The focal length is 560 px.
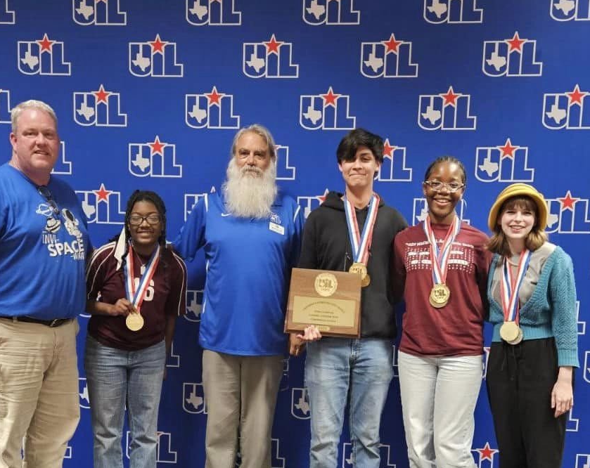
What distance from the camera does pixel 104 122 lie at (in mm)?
3291

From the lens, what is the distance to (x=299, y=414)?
10.5 feet

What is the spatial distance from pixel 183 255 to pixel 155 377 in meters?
0.66

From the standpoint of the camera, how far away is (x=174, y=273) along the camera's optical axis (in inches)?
115

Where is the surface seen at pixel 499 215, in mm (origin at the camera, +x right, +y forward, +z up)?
(941, 2573, 84)

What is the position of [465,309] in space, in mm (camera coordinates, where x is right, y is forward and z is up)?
(791, 2573, -352)

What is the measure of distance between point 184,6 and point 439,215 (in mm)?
1870

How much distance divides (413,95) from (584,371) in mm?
1799

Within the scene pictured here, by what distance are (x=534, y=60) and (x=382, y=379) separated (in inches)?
74.8

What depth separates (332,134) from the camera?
3180 mm

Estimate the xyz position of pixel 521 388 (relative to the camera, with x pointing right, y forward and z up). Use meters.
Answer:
(1.01, 2.45, -0.69)

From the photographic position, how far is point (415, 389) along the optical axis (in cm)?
262

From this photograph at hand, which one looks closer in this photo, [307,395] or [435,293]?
[435,293]

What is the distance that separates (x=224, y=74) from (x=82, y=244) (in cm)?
125

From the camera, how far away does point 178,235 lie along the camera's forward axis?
3.04 metres

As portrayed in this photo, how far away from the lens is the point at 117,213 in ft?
10.8

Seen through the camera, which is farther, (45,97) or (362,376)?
(45,97)

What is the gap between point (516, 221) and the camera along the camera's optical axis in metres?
2.46

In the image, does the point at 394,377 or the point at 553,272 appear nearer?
the point at 553,272

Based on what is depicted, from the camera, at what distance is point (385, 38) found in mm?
3146

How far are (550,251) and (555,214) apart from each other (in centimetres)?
68
